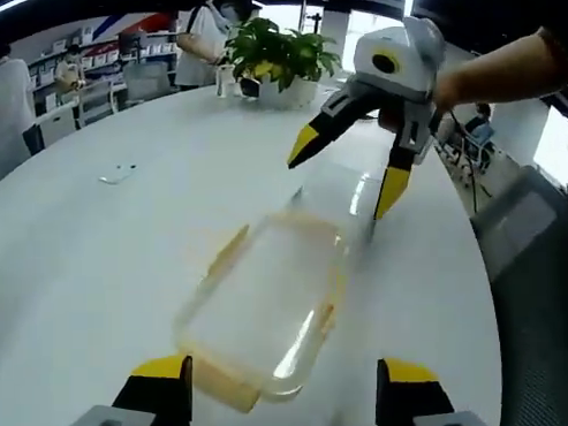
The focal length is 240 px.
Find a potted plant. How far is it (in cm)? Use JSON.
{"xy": [288, 62], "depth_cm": 59.5}
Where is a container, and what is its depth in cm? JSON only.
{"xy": [256, 325], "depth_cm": 18.3}
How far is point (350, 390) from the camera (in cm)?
15.0
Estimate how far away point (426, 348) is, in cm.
17.8
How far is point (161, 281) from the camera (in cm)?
20.0
